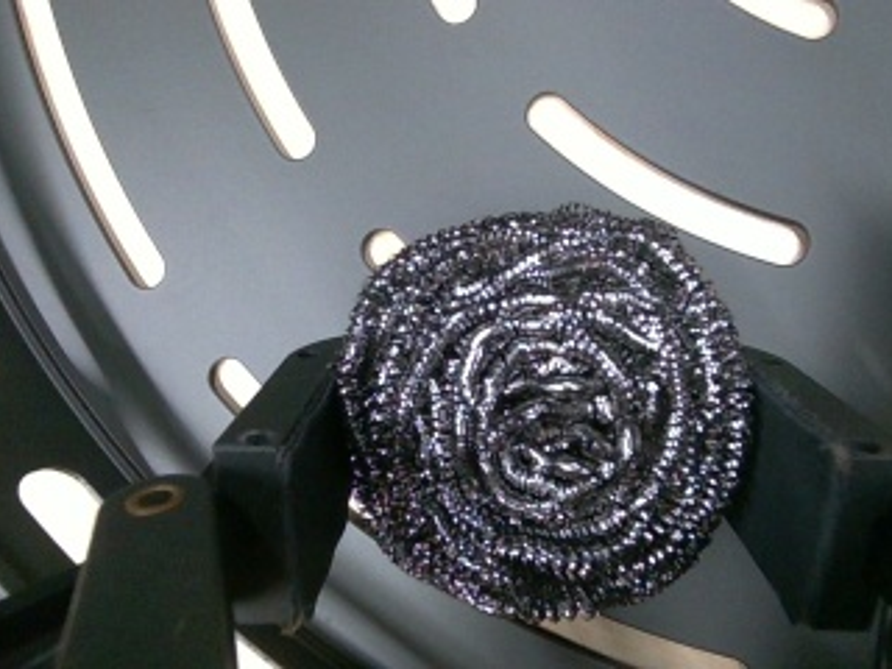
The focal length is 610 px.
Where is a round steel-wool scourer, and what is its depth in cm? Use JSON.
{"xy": [542, 374], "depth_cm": 6.6}
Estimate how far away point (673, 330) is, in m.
0.067
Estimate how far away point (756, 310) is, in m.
0.112
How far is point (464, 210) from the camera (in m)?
0.117
